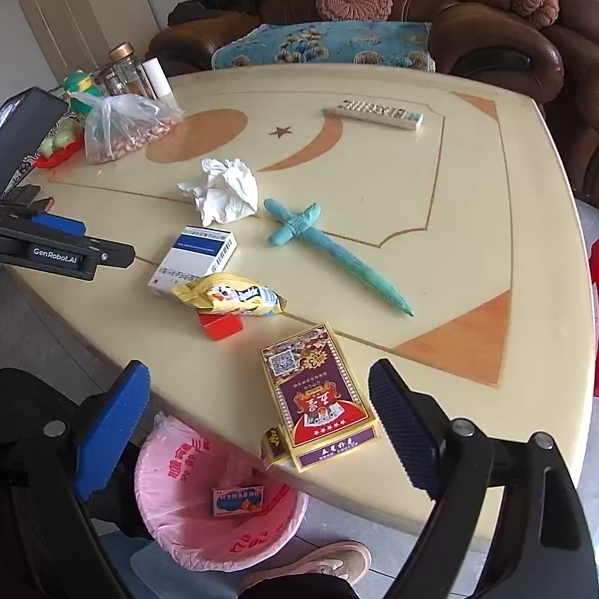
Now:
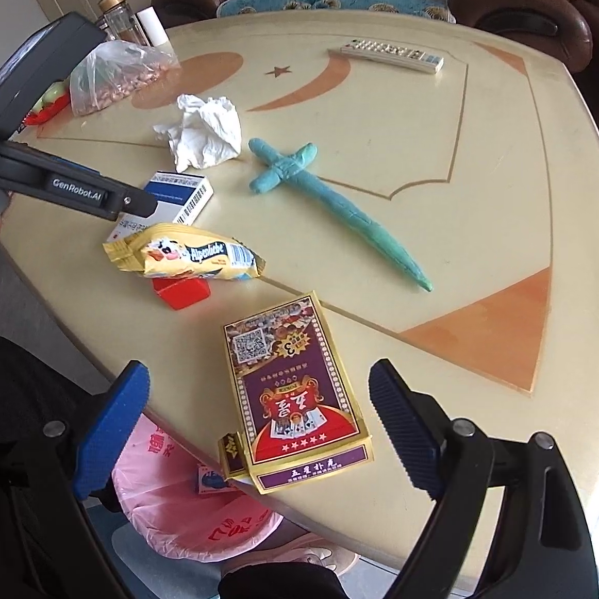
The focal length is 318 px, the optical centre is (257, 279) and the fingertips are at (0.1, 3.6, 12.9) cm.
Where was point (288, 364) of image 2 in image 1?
[312, 374]
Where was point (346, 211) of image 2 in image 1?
[347, 259]
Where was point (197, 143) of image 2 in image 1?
[220, 202]
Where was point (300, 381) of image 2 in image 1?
[323, 384]
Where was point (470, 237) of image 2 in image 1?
[444, 272]
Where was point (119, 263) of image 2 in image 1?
[190, 303]
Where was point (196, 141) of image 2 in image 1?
[219, 200]
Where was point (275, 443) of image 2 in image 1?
[308, 430]
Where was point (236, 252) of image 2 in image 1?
[266, 294]
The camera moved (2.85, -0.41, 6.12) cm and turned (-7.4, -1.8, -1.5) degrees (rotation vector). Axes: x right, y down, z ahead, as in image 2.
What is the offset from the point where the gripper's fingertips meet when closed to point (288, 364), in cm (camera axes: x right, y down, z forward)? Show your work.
Same point in image 1: (312, 374)
Lens distortion: too large to triangulate
Estimated depth: about 16.0 cm
Right of the camera = (x - centre x) * depth / focal length = (288 - 257) * 16.0 / 318 = 1.6 cm
Down from the camera = (y - centre y) * depth / focal length = (364 - 279) * 16.0 / 318 = 4.3 cm
Offset = (right, down, depth) - fingertips = (1.6, 4.3, 16.0) - (0.1, 3.6, 12.9) = (1.5, 0.7, 3.1) cm
Would closing now pinch that exact spot? no
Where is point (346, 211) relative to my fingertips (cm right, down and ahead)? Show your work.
Same point in image 1: (347, 259)
Lens distortion: too large to triangulate
Estimated depth: about 21.1 cm
Right of the camera: about 6.2 cm
Down from the camera: about -4.7 cm
Offset = (right, down, depth) - fingertips = (6.2, -4.7, 21.1) - (0.1, 3.6, 12.9) = (6.1, -8.3, 8.2) cm
Would closing now pinch that exact spot? no
